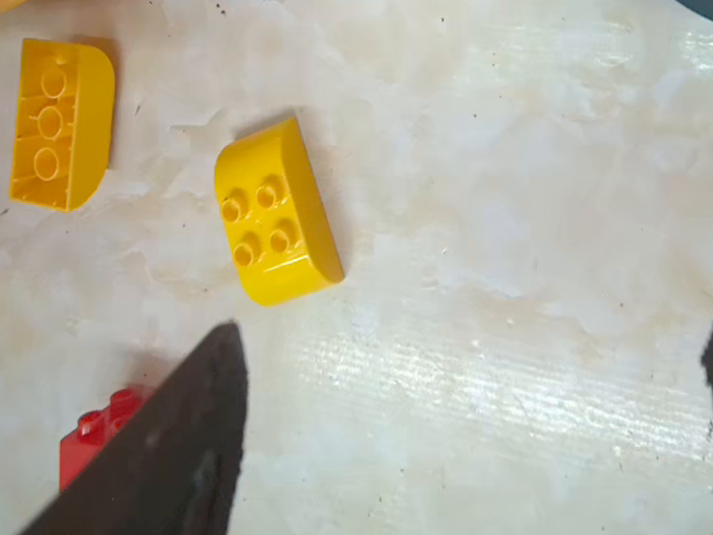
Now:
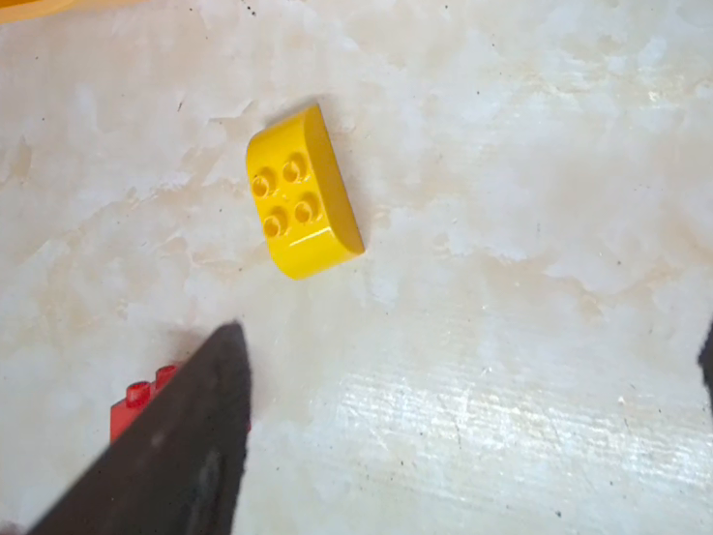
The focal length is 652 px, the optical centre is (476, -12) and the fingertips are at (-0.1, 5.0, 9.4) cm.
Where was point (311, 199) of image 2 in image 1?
[288, 225]
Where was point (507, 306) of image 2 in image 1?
[499, 343]
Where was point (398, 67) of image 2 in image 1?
[386, 82]
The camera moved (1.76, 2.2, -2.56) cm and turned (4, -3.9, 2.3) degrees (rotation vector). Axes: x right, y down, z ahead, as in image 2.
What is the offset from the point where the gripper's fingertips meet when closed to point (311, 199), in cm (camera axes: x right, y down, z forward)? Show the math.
Match in image 1: (288, 225)
Lens distortion: small
Without the rotation = (288, 225) rotated by (-4, 3.9, -2.3) degrees = (341, 280)
Shift in y = 280 - 199 = 81 px
Pixels from centre = 280 - (-12) = 292 px
Depth = (focal length · move down - pixels from centre · move ahead) / shift = (652 · 2.2 - 292 · (-2.56)) / 81 = (1434.4 - (-747.52)) / 81 = 2181.92 / 81 = 26.9 cm
Right of the camera ≈ -6.8 cm
Down from the camera ≈ 8.2 cm
Offset = (right, down, depth) - fingertips = (-6.8, 8.2, 26.9) - (-0.1, 5.0, 9.4) = (-6.7, 3.2, 17.5) cm
Between the fingers? no
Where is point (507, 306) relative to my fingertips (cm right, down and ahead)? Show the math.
Match in image 1: (499, 343)
Lens distortion: small
Without the rotation = (499, 343) rotated by (-4, 3.9, -2.3) degrees = (561, 404)
Shift in y = 404 - 306 = 98 px
Pixels from centre = 404 - (-12) = 416 px
Depth = (focal length · move down - pixels from centre · move ahead) / shift = (652 · 2.2 - 416 · (-2.56)) / 98 = (1434.4 - (-1064.96)) / 98 = 2499.36 / 98 = 25.5 cm
Right of the camera ≈ 1.2 cm
Down from the camera ≈ 11.6 cm
Offset = (right, down, depth) - fingertips = (1.2, 11.6, 25.5) - (-0.1, 5.0, 9.4) = (1.3, 6.6, 16.1) cm
Between the fingers? no
